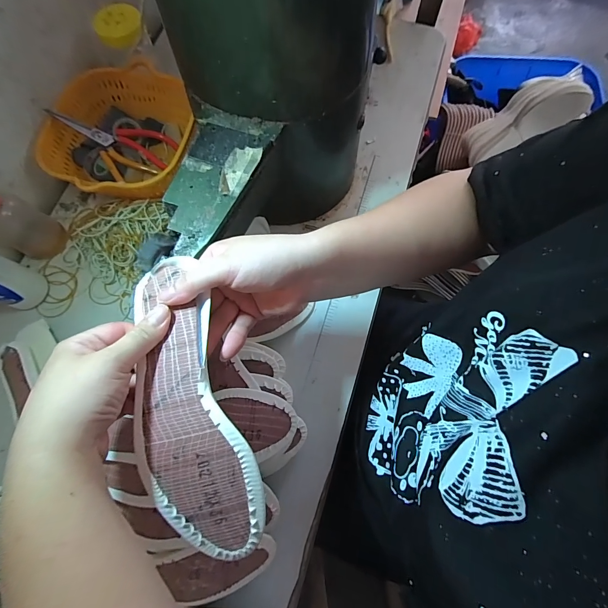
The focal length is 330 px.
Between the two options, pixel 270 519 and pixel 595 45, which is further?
pixel 595 45

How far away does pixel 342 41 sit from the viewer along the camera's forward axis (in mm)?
439

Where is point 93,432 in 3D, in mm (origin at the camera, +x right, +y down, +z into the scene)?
(-126, 77, 197)

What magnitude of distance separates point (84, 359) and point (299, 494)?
0.29 metres

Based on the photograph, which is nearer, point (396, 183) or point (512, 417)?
point (512, 417)

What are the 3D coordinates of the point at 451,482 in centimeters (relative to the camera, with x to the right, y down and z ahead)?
(9.0, 10.9, 20.1)

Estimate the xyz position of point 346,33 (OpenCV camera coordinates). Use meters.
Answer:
(0.057, -0.359, 0.438)

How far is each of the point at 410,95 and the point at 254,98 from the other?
39.8cm

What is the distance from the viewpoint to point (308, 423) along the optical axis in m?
0.41

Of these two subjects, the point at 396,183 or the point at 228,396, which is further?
the point at 396,183

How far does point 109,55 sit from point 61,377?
0.58m

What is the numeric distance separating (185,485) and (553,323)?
25.9 cm

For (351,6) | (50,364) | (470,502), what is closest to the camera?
(470,502)

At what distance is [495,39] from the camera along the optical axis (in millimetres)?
1504

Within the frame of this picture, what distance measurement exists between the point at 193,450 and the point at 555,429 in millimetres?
218

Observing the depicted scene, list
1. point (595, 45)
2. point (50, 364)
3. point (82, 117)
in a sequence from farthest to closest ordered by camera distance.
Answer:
point (595, 45), point (82, 117), point (50, 364)

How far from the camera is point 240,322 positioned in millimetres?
284

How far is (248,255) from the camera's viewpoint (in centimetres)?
25.2

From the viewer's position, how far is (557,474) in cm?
16.5

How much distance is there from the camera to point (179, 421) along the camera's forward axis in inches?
9.20

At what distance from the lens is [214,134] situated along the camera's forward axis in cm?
32.8

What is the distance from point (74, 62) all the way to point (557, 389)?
0.70 meters

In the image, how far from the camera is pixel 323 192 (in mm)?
510
